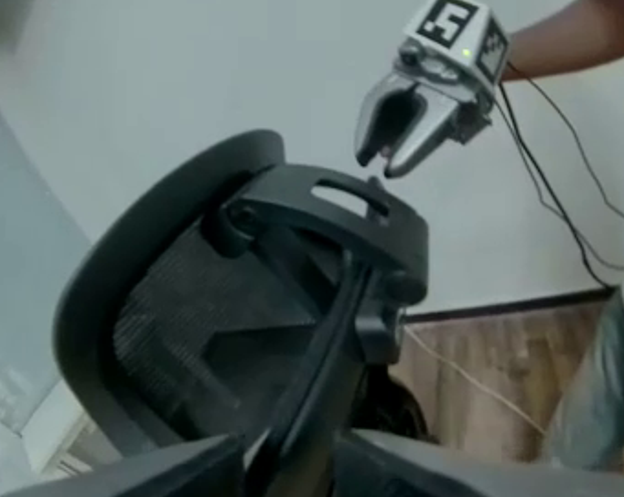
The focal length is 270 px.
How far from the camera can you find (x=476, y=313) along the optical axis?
1174 millimetres

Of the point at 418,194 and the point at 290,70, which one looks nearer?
the point at 290,70

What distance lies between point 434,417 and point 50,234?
2.035m

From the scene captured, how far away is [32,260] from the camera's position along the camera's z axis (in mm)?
1019

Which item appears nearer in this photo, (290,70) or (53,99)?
(290,70)

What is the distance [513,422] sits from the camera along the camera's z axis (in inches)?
28.89

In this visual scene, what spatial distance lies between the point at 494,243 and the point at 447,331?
0.444 meters

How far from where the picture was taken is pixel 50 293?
1063 mm

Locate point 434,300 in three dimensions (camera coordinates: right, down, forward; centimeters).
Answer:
(57.0, 22.6, 122.6)

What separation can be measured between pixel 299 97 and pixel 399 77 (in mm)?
748

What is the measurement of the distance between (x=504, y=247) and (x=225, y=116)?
1.210m

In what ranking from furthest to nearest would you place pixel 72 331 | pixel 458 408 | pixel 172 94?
pixel 172 94
pixel 458 408
pixel 72 331

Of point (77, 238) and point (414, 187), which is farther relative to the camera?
point (77, 238)

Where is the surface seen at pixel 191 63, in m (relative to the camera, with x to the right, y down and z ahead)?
(-0.439, -0.739, 0.942)

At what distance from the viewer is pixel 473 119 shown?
0.941 feet

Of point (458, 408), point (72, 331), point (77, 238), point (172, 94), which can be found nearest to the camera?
point (72, 331)

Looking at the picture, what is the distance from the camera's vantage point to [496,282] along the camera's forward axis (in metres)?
1.105

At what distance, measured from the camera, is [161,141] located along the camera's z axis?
3.819 ft

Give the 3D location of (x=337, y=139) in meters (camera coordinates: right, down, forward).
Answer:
(0.095, -0.392, 0.992)

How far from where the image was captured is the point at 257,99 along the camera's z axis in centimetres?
97.9

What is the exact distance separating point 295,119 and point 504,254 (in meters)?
0.962

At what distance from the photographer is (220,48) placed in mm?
896

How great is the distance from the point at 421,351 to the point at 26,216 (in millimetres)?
2101
